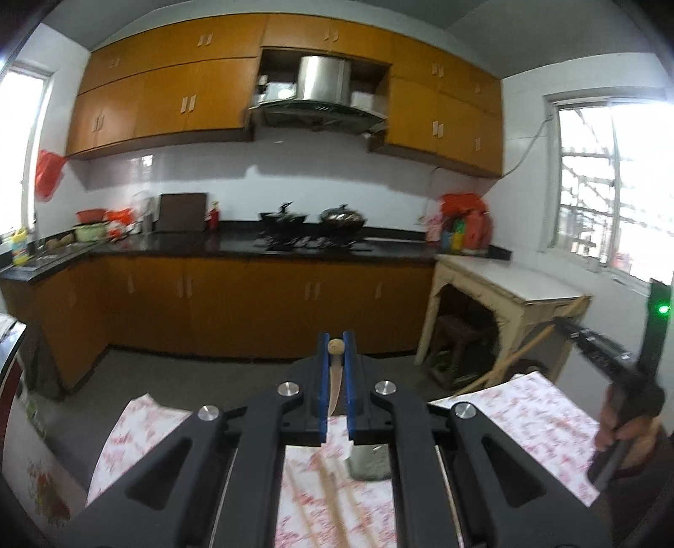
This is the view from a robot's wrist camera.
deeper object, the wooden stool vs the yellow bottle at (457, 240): the yellow bottle
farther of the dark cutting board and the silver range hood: the dark cutting board
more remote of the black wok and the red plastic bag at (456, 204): the red plastic bag
